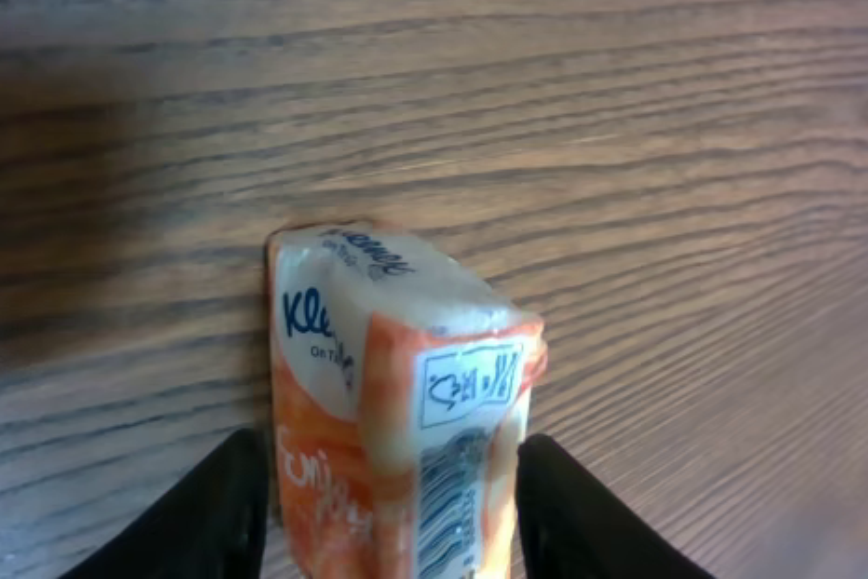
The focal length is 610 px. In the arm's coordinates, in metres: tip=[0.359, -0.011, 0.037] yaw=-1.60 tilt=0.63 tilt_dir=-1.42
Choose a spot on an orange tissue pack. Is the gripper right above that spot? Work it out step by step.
Orange tissue pack: at (399, 377)
Going straight down, the gripper lands at: (395, 463)
Gap right in the image ≈ -0.006 m
Gap up in the image ≈ 0.021 m
Image right, in the arm's axes = (cos(yaw), sin(yaw)) = (cos(-1.60), sin(-1.60)) = (-0.029, -1.000)
Image up, in the arm's axes = (-sin(yaw), cos(yaw)) = (1.000, -0.029)
Move = gap right · image right + gap up · image up = -0.006 · (-0.029, -1.000) + 0.021 · (1.000, -0.029) = (0.021, 0.005) m
Goal = tip + move = (0.359, -0.011) + (0.021, 0.005) = (0.380, -0.006) m
Length of the move = √(0.021² + 0.005²) = 0.022 m
Lined up (within 0.02 m)? 0.022 ≥ 0.02, so no
